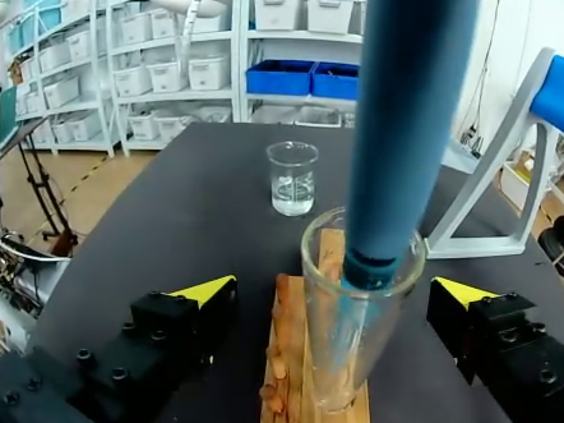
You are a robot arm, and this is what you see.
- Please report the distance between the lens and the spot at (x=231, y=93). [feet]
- It's about 5.6ft away.
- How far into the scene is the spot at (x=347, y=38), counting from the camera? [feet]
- Roughly 4.4ft.
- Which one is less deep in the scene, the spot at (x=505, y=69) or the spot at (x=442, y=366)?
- Closer: the spot at (x=442, y=366)
